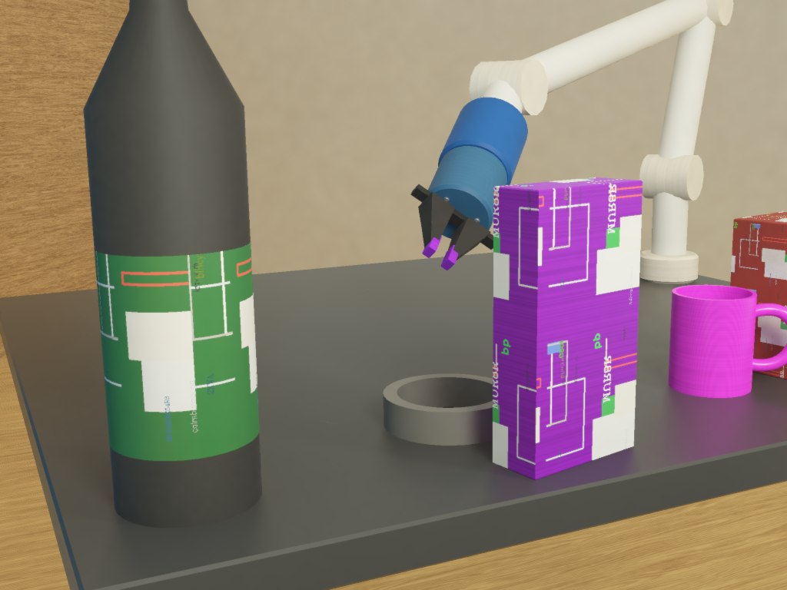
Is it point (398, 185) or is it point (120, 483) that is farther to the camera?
point (398, 185)

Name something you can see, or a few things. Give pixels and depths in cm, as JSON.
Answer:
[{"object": "mug", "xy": [717, 340], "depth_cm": 75.3}]

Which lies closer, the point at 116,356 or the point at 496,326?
the point at 116,356

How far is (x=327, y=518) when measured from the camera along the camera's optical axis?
554 millimetres

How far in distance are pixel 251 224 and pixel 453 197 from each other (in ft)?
13.05

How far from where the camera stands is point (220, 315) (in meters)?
0.53

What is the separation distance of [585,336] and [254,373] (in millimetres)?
209

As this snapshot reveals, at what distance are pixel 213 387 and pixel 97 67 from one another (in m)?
4.21

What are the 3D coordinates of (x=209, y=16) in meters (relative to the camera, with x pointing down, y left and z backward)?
(-1.334, 0.881, -4.623)

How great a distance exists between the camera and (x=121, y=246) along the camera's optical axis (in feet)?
1.70

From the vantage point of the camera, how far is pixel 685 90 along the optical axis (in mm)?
1220

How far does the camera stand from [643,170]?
122.6 cm

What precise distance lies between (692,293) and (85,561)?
52.8 cm

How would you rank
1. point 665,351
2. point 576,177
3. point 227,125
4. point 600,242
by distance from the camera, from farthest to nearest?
point 576,177, point 665,351, point 600,242, point 227,125

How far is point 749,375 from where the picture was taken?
30.32 inches

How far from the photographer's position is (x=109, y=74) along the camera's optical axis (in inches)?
20.16

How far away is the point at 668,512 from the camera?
234.9 centimetres

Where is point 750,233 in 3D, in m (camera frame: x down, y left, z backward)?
(-0.052, -0.301, -0.814)
